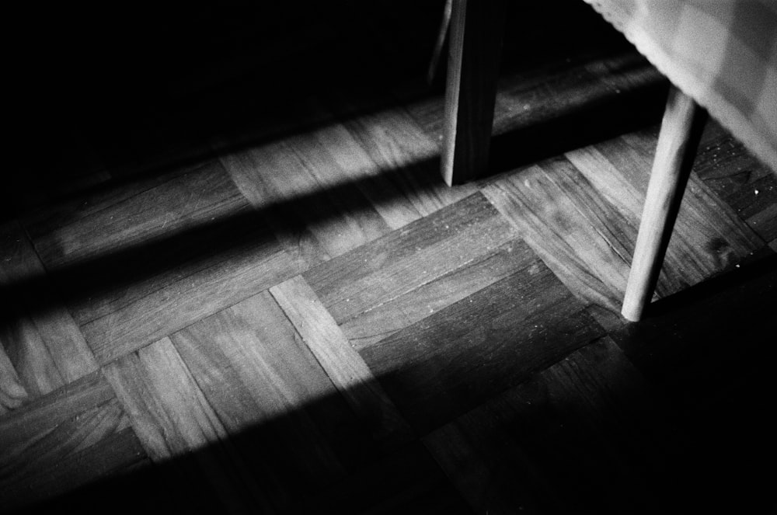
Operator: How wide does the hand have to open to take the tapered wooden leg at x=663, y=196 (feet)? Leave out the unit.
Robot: 0.1
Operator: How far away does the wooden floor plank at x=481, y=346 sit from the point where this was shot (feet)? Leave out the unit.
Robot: 4.9
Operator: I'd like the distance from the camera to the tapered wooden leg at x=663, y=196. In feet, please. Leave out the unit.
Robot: 4.5
